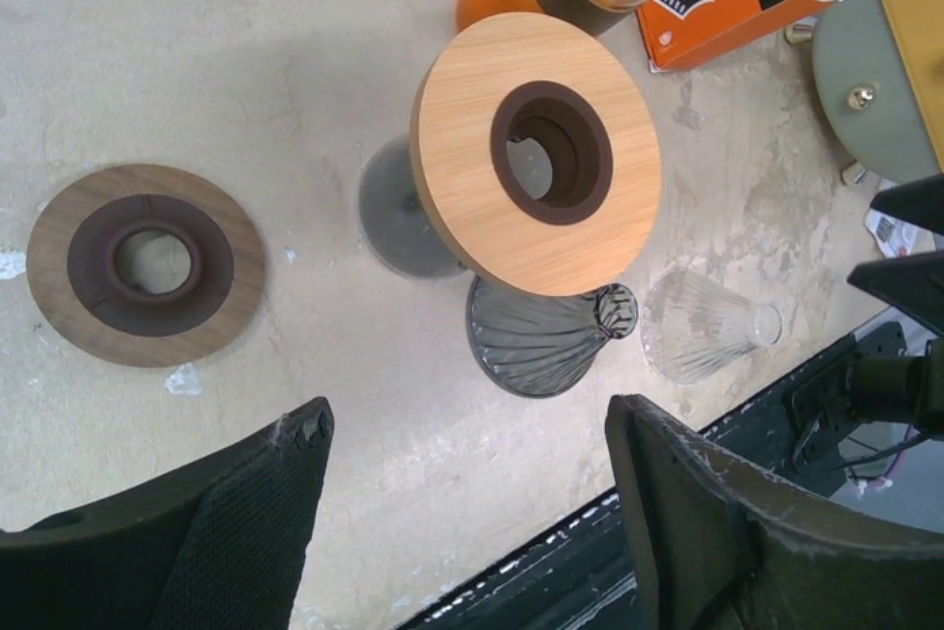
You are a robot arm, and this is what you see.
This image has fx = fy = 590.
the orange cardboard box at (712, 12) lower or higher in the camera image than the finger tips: higher
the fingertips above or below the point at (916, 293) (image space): below
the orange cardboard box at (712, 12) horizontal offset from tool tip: 152 millimeters to the right
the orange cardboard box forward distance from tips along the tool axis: 356 millimeters
